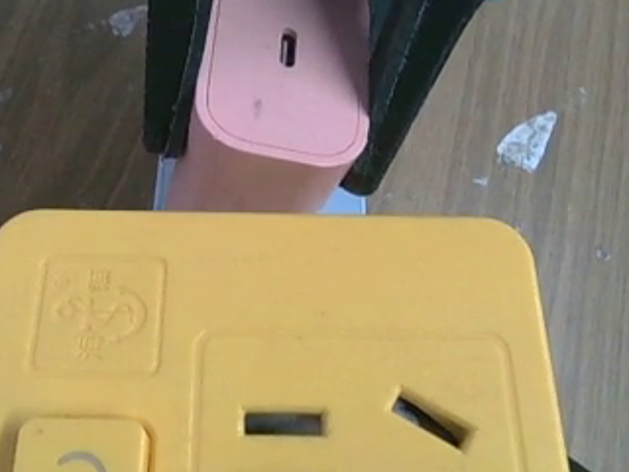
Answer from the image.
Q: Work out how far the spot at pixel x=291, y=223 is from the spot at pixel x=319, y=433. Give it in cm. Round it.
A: Estimated: 2 cm.
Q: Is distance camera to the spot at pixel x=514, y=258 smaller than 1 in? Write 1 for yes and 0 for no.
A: 0
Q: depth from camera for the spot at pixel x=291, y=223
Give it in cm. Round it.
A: 8 cm or so.
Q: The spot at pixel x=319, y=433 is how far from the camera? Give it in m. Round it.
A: Around 0.07 m.
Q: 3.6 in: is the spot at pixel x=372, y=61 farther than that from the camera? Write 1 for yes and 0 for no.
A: 1
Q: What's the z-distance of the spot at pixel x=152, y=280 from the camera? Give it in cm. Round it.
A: Estimated at 8 cm.
